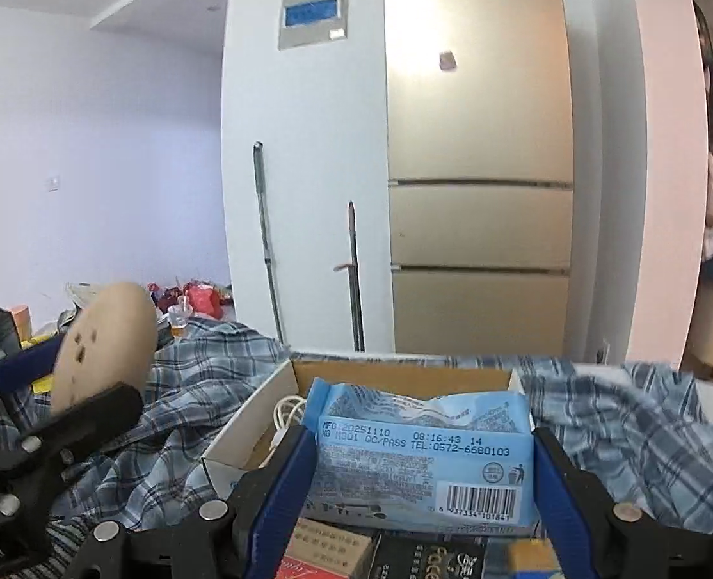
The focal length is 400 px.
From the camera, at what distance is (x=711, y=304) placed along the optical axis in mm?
933

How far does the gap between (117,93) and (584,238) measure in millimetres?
3220

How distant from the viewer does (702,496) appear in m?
0.159

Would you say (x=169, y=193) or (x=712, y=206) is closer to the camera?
(x=712, y=206)

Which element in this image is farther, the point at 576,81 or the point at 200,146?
the point at 200,146

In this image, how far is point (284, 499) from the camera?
0.087 meters

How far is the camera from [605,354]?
125.8 cm

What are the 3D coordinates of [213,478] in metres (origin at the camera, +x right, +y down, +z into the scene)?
(-0.111, 0.136, 0.255)

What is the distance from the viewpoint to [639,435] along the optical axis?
0.813ft

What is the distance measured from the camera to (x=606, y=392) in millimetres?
309

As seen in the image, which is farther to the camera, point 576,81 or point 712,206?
point 576,81

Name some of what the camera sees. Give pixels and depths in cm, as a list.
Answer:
- open cardboard box (239, 448): 29.9 cm
- light blue tissue pack (418, 454): 10.0 cm

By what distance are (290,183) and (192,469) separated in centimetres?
156.0

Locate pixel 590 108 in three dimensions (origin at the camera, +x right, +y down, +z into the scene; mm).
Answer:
(910, -775, 1276)

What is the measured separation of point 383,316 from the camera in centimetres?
174.9

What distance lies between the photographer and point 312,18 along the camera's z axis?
4.869 feet

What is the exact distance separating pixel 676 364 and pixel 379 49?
169.1 centimetres

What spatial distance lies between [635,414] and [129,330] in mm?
358
